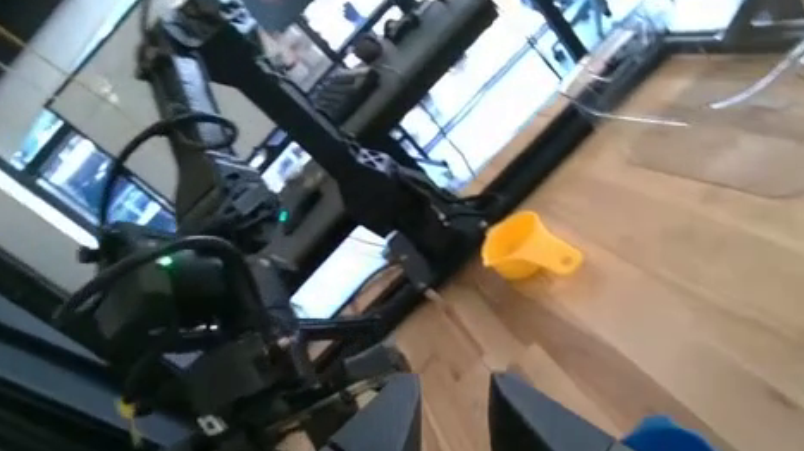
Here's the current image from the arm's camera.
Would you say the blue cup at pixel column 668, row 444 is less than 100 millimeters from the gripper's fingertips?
No.
